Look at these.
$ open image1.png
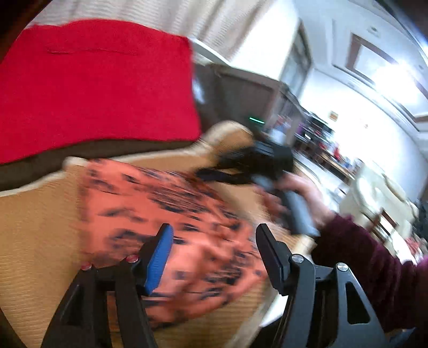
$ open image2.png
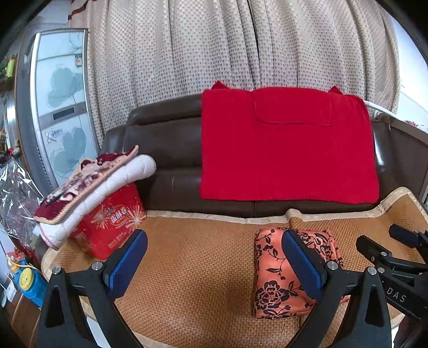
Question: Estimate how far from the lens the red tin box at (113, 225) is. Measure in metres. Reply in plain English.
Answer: The camera is separated from the red tin box at (113, 225) by 0.504 m.

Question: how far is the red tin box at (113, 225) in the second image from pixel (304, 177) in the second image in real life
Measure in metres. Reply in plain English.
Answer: A string stretched from pixel (304, 177) in the second image to the red tin box at (113, 225) in the second image would measure 0.774 m.

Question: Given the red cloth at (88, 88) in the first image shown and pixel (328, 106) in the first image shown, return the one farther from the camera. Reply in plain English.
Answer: Measured from the camera, the farther of the red cloth at (88, 88) in the first image shown and pixel (328, 106) in the first image shown is pixel (328, 106) in the first image shown.

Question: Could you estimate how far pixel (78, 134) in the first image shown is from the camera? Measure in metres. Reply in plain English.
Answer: Looking through the camera, pixel (78, 134) in the first image shown is about 0.313 m away.

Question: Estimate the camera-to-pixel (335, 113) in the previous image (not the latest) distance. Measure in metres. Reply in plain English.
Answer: From where the picture was taken, pixel (335, 113) in the previous image (not the latest) is about 3.068 m away.

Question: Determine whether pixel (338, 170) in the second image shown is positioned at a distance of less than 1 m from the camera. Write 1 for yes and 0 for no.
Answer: 1

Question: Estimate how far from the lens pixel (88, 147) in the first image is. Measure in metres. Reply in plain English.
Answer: The z-distance from the camera to pixel (88, 147) in the first image is 0.343 m.

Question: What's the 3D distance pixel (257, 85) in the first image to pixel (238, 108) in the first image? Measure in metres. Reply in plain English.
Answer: The straight-line distance between pixel (257, 85) in the first image and pixel (238, 108) in the first image is 0.187 m.

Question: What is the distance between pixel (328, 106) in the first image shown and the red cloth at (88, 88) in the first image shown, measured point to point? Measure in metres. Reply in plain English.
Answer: The vector from pixel (328, 106) in the first image shown to the red cloth at (88, 88) in the first image shown has a length of 4.680 m.

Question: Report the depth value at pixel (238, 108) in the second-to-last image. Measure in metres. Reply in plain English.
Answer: The range from the camera to pixel (238, 108) in the second-to-last image is 0.909 m.

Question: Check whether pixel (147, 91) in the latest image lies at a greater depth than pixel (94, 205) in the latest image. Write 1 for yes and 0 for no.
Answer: 1

